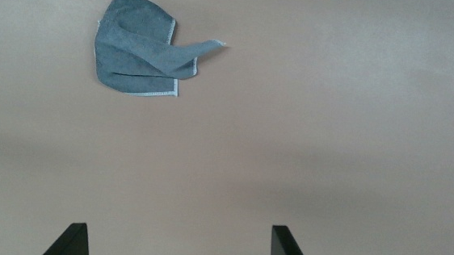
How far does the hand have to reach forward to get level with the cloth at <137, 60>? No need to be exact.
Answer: 0.39 m
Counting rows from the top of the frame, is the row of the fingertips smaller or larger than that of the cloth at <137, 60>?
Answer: larger
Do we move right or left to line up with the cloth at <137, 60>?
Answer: left
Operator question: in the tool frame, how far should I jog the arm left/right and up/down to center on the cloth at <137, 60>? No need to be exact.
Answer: left: 0.10 m, then up: 0.11 m
